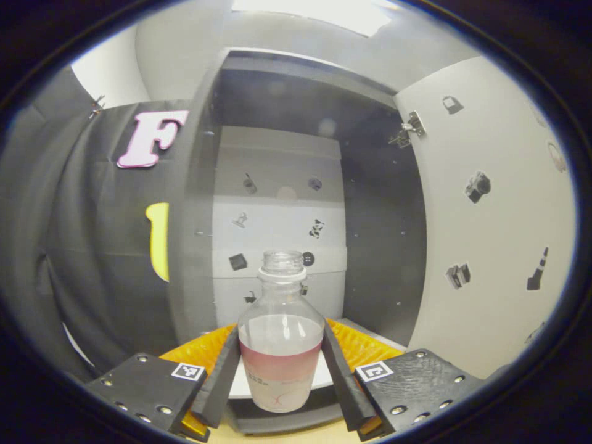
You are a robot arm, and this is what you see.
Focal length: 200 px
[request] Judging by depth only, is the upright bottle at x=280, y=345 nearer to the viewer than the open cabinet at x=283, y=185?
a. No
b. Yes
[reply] b
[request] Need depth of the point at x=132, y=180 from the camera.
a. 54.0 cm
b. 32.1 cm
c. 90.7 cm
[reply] a
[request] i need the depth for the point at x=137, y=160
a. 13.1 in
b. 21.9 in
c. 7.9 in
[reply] b
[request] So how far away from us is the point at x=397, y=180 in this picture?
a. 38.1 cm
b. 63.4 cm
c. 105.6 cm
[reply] a
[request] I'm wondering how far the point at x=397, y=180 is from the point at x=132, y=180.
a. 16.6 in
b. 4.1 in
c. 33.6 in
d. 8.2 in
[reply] c
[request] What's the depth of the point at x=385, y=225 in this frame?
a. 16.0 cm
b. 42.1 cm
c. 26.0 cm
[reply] b
